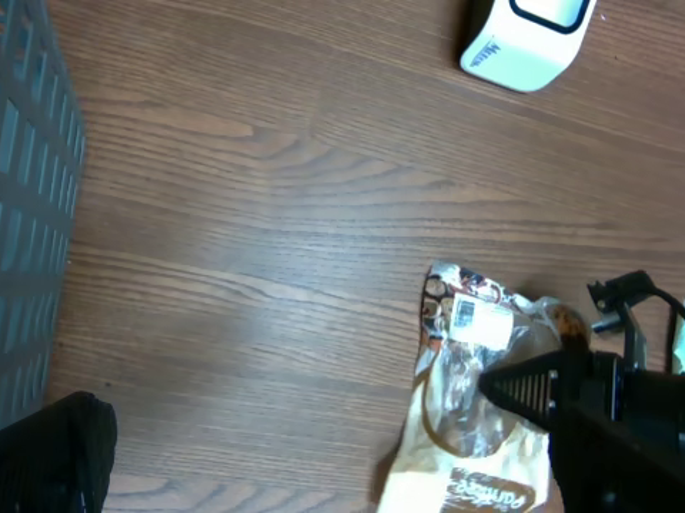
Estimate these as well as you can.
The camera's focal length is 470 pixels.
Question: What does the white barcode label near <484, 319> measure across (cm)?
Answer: about 3.7 centimetres

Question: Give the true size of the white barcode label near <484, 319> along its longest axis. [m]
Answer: about 0.055 metres

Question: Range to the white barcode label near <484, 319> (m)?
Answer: about 0.416 metres

